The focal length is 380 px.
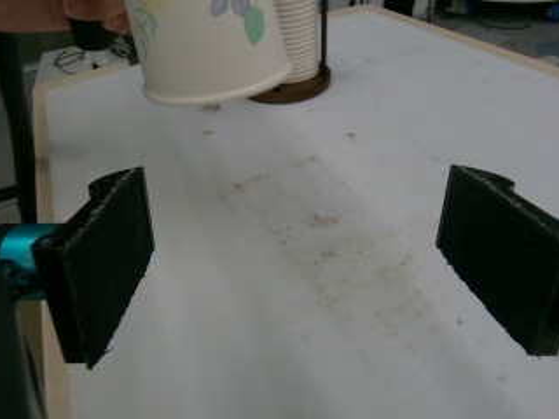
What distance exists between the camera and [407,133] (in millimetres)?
346

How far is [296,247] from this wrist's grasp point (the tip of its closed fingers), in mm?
142

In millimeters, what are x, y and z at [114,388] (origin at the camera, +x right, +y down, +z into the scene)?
(-84, 91, 190)

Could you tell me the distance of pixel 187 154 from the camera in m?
0.342

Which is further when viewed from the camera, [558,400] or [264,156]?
[264,156]

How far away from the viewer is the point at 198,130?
1.225ft

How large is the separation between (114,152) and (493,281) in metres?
0.342

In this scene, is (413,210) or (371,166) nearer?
(413,210)

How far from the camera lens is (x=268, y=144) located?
34.7 centimetres

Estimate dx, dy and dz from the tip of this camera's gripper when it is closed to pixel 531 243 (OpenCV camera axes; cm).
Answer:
(4.6, 0.0, -3.5)

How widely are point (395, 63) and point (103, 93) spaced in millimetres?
354

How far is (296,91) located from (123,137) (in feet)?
0.597

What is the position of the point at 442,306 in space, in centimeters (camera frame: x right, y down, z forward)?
(9.1, 5.4, 21.5)

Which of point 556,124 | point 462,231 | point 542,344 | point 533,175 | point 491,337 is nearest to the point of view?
point 542,344

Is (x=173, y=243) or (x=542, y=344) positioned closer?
(x=542, y=344)

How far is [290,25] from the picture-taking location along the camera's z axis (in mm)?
376

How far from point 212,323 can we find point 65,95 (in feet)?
1.278

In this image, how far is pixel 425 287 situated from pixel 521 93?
280mm

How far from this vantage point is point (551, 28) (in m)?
2.233

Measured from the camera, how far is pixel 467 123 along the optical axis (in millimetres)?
355

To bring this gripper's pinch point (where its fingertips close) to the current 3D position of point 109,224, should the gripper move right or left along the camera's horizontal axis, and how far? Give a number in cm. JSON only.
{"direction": "left", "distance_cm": 4.3}

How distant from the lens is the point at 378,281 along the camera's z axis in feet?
0.751

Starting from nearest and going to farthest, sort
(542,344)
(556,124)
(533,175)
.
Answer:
1. (542,344)
2. (533,175)
3. (556,124)

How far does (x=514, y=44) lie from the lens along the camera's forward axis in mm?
2100

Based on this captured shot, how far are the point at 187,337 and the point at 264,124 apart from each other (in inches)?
9.00

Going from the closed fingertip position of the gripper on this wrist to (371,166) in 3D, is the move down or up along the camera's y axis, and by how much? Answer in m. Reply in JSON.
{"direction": "up", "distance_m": 0.041}

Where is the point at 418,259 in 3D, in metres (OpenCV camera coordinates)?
(0.087, 0.031, 0.241)
